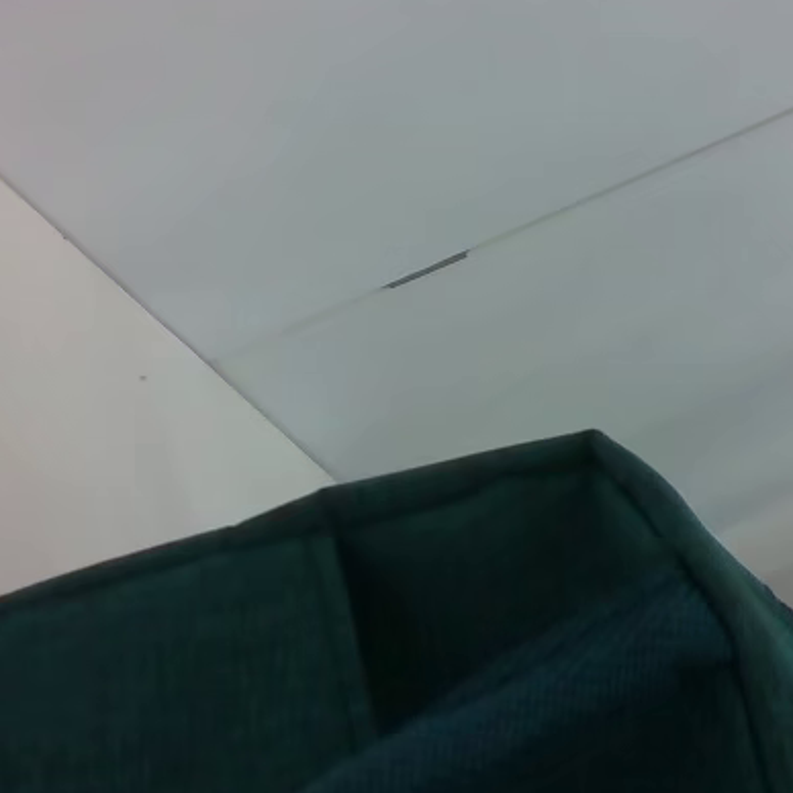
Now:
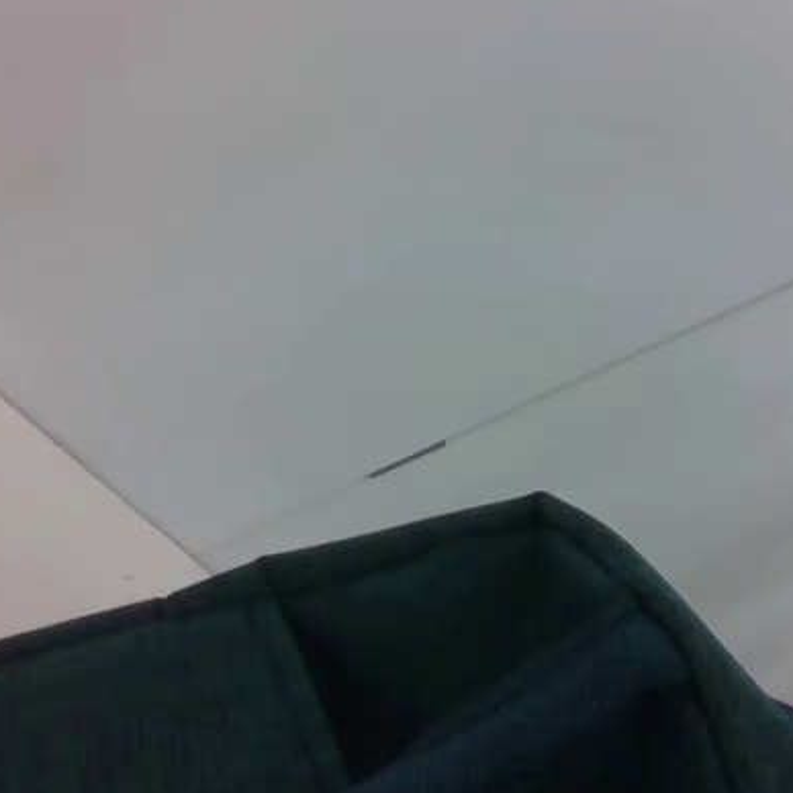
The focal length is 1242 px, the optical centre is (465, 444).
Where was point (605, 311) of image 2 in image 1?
[637, 118]
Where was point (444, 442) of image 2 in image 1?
[465, 254]
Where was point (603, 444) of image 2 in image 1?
[628, 264]
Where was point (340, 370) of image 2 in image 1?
[357, 172]
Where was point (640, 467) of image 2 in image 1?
[665, 290]
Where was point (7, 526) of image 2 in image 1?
[13, 315]
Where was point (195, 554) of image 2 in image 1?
[210, 361]
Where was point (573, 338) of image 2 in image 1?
[601, 146]
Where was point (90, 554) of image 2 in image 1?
[101, 352]
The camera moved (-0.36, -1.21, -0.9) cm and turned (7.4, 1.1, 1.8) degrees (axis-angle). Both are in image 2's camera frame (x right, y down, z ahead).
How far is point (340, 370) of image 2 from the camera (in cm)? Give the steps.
In image 1: (357, 172)
Lens distortion: small
With the camera's turn undone = (357, 172) rotated by (-7.4, -1.1, -1.8) degrees = (329, 340)
Disparity in y = 340 - 370 = -30 px
Pixels from centre = 340 - 444 = -104 px
Depth = (focal length * move down - pixels from centre * move ahead) / disparity = (1242 * (-1.21) - (-104) * (-0.9)) / (-30) = (-1502.82 - 93.6) / (-30) = -1596.42 / (-30) = 53.2 cm
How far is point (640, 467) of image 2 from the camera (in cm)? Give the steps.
In image 1: (665, 290)
Lens distortion: small
With the camera's turn undone = (665, 290) rotated by (-7.4, -1.1, -1.8) degrees = (637, 446)
Disparity in y = 446 - 467 = -21 px
Pixels from centre = 446 - 444 = 2 px
Depth = (focal length * move down - pixels from centre * move ahead) / disparity = (1242 * (-1.21) - 2 * (-0.9)) / (-21) = (-1502.82 - (-1.8)) / (-21) = -1501.02 / (-21) = 71.5 cm
